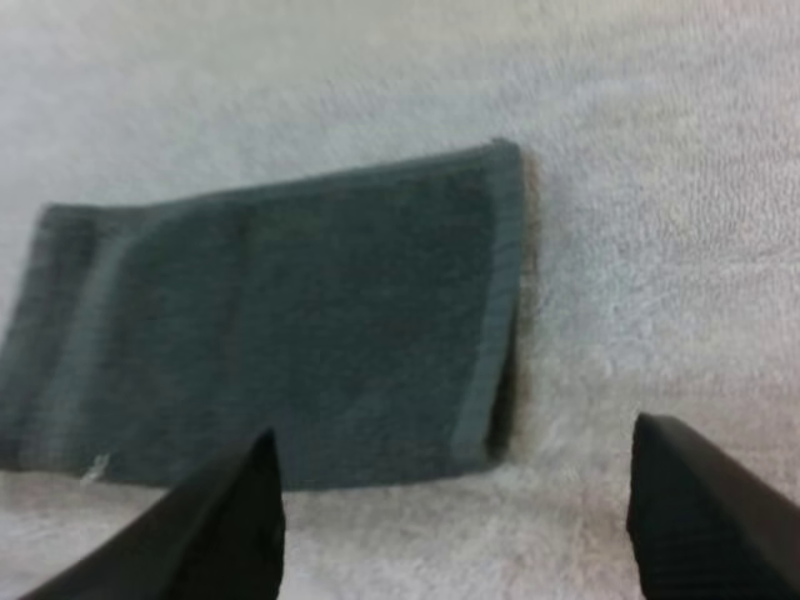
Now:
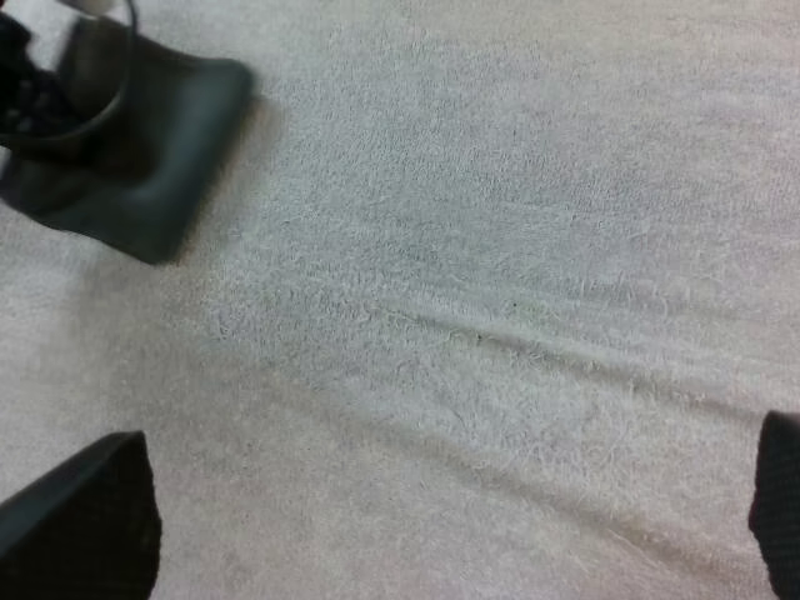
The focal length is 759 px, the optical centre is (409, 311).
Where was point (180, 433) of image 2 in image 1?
out of view
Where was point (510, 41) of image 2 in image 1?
[331, 73]
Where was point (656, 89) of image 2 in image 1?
[516, 94]
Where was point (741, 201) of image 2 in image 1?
[654, 223]
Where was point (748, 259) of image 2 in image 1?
[679, 303]
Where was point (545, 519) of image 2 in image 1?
out of view
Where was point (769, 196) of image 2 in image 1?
[689, 209]
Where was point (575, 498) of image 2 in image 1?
out of view
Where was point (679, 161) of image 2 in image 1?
[562, 185]
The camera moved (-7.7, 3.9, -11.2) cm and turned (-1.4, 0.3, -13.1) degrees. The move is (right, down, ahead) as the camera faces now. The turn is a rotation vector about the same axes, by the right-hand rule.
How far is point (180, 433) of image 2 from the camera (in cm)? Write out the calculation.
In image 1: out of view, so can't triangulate
Depth ≈ 48.4 cm
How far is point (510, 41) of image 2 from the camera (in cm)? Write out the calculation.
In image 1: (331, 73)
Lens distortion: small
Corrected for the turn = (331, 73) rotated by (1.4, -0.3, 13.1) degrees = (385, 40)
Shift in x = 385 - 510 = -125 px
Pixels from centre = 385 - 409 = -24 px
Depth = (focal length * move right - pixels from centre * move ahead) / shift = (759 * (-7.7) - (-24) * (-11.2)) / (-125) = (-5844.3 - 268.8) / (-125) = -6113.1 / (-125) = 48.9 cm
